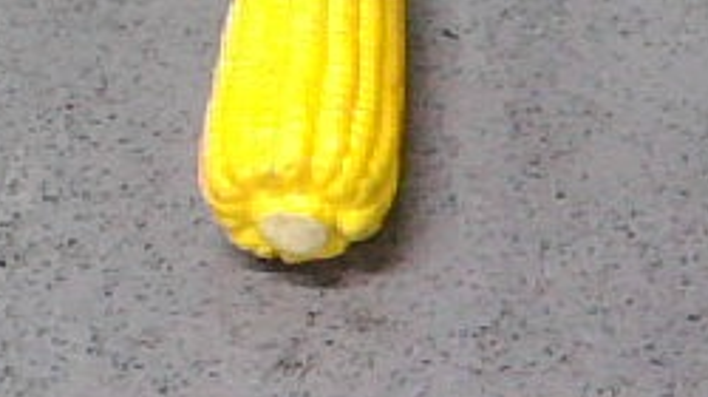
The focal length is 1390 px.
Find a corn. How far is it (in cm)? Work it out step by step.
Location: (307, 52)
Endpoints: (222, 42), (406, 42)
Size in pixels = 406 - 222 = 184 px
Real size ≈ 5.1 cm
Depth = focal length * real size / size in pixels = 1390 * 5.1 / 184 = 38.5 cm
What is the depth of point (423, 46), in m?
0.435
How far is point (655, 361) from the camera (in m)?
0.353
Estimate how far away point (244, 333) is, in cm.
35.7
